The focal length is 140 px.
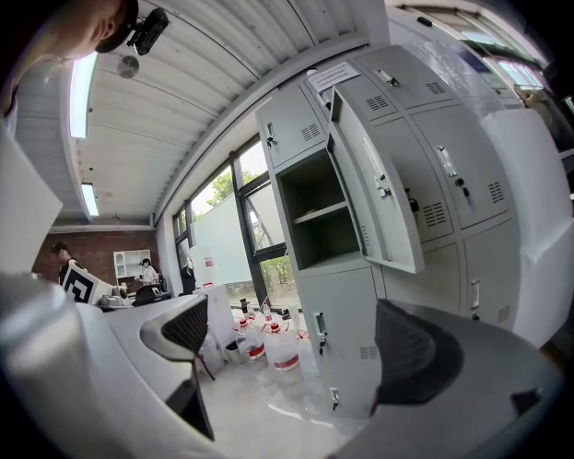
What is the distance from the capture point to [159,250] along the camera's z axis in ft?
9.895

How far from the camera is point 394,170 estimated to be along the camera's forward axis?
185 mm

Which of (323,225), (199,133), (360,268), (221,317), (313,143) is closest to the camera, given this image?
(360,268)

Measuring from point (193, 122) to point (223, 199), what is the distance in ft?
3.841

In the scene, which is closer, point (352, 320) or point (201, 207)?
point (352, 320)

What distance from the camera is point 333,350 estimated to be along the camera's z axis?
1.426 ft

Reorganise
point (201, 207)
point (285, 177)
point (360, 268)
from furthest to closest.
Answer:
point (201, 207)
point (285, 177)
point (360, 268)

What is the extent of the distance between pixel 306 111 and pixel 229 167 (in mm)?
1742

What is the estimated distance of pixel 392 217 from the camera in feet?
0.715

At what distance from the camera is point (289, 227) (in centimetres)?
55.7

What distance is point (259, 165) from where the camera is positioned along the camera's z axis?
5.363ft

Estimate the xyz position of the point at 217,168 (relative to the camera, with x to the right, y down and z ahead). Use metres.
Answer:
(-1.116, -0.992, 2.016)

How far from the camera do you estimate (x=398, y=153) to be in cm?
34.2

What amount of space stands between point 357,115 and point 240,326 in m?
1.497

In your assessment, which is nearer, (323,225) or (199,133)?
(323,225)

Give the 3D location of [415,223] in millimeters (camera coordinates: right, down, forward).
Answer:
(199, -10, 170)

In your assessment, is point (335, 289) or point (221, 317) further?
point (221, 317)

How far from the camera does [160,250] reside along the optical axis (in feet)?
9.721

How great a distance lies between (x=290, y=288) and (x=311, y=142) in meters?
1.357

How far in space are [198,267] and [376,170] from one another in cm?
165.5

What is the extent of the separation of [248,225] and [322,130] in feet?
4.466

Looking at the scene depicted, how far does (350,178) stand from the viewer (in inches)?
15.10

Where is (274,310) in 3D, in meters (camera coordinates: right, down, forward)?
(-0.147, 0.909, 1.433)
